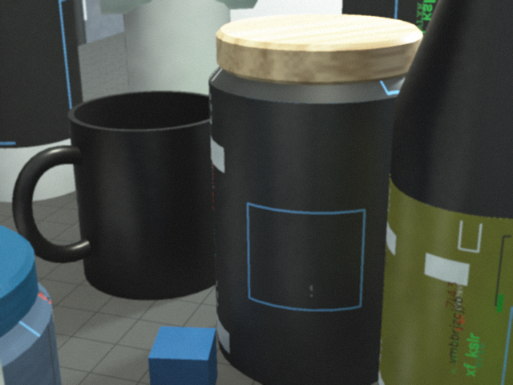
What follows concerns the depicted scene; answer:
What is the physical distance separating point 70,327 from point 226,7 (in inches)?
10.10

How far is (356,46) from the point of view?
26.4 centimetres

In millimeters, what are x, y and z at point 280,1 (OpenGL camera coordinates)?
(38, 308, -1201)

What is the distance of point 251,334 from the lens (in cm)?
31.1

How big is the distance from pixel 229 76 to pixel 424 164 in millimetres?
105

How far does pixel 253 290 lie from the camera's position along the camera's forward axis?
30.3 cm

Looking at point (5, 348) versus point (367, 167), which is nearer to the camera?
point (5, 348)

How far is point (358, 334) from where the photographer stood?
0.993 ft

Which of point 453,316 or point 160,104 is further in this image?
point 160,104

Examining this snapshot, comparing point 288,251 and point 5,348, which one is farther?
point 288,251

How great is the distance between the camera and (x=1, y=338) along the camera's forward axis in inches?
8.31

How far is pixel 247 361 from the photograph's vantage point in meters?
0.32

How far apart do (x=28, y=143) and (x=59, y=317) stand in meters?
0.18

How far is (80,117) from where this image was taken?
411 mm

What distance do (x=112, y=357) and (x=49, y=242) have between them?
3.07 inches

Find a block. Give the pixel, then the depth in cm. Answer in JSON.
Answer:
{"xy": [183, 357], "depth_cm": 30.2}

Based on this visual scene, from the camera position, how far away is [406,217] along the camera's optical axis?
0.22 metres

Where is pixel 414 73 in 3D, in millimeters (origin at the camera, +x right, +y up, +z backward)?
(45, 34, -214)
